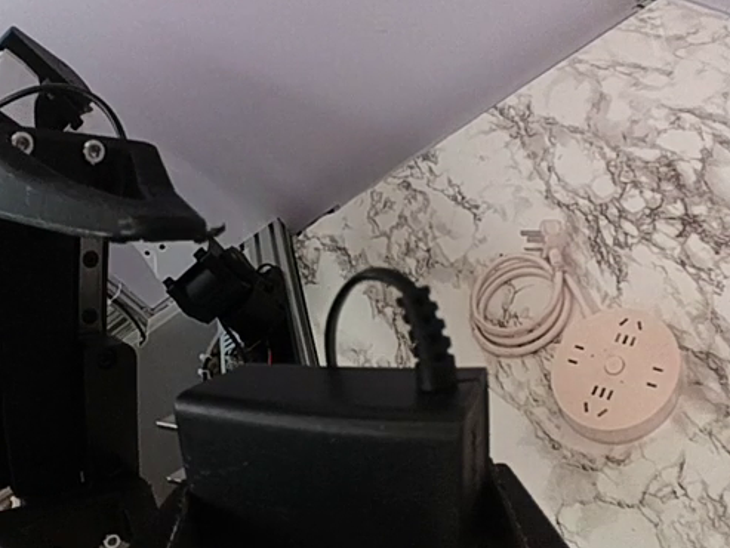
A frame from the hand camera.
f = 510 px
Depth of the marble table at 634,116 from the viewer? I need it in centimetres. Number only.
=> 51.9
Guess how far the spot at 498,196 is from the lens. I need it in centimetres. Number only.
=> 56.4
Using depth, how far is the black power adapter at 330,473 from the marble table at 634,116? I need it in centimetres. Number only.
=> 58.8
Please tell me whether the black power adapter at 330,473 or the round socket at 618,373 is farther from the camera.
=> round socket
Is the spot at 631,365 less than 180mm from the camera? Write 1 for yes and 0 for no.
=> 0
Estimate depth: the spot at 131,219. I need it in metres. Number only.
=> 0.081
